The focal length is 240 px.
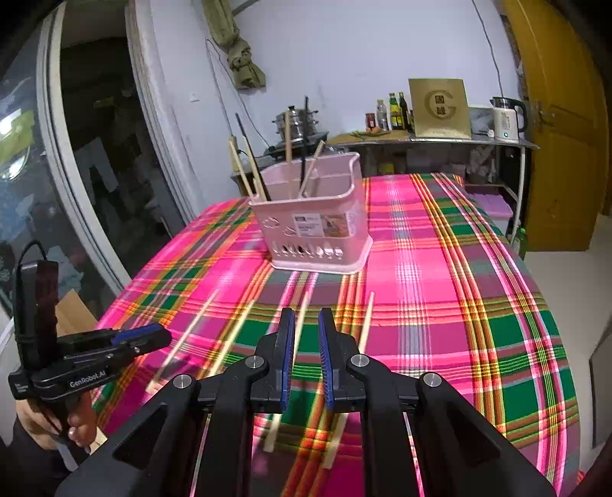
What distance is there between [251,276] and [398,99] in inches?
57.73

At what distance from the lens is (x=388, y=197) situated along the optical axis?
0.486 metres

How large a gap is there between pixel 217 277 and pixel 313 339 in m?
0.225

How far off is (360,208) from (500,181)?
147.1 cm

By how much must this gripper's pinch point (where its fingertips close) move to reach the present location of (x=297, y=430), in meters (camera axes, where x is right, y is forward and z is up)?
(-0.007, 0.029, -0.109)

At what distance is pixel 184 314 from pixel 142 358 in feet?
0.331

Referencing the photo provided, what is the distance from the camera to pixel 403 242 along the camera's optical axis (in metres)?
0.333

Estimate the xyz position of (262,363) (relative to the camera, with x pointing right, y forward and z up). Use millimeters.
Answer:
(-14, 75, -37)

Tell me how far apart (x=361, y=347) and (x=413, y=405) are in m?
0.159

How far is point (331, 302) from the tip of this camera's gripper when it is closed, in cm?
15.0

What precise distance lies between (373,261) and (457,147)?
1.388 meters

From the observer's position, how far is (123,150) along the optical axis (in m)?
2.053

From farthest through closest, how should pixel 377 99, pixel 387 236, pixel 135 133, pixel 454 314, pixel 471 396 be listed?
1. pixel 135 133
2. pixel 377 99
3. pixel 387 236
4. pixel 454 314
5. pixel 471 396

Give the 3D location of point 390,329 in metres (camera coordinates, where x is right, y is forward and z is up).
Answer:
(0.088, 0.221, -0.074)

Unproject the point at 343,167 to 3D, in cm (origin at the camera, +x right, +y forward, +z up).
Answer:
(5.6, 31.8, 12.8)

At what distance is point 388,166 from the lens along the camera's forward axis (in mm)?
1375

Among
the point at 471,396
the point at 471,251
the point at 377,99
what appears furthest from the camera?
the point at 377,99

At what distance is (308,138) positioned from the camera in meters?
1.225

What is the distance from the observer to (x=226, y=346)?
25.5cm

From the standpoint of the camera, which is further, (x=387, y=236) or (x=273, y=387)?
(x=387, y=236)

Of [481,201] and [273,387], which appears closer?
[273,387]

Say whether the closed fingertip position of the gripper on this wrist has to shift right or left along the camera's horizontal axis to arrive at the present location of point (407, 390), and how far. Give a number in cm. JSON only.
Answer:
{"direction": "right", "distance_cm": 3.3}

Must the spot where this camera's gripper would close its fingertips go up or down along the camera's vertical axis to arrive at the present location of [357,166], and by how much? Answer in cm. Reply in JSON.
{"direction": "up", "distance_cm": 15.3}

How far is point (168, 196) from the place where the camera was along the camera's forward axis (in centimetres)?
168.0

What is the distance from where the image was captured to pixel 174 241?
1.986ft

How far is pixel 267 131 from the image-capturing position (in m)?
1.633

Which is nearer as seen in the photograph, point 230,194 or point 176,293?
point 176,293
